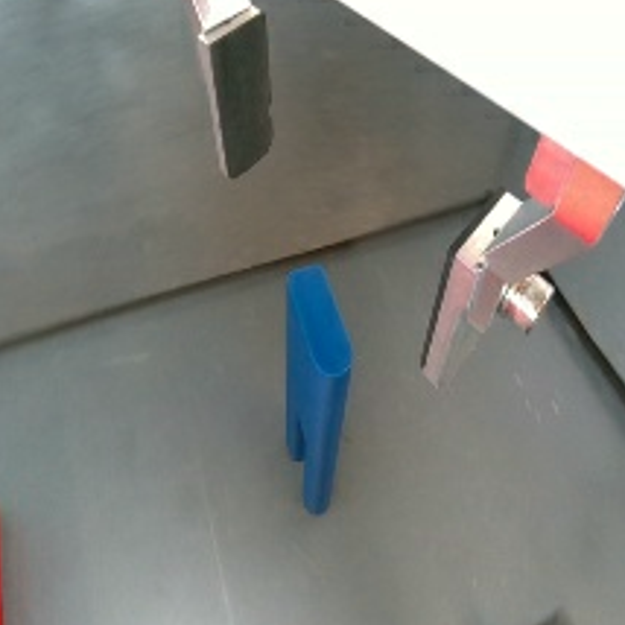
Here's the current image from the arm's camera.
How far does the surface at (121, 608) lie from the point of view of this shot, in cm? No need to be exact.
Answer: 21 centimetres
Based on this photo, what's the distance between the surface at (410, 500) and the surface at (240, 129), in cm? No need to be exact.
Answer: 17 centimetres
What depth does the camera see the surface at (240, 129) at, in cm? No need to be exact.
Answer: 15 centimetres
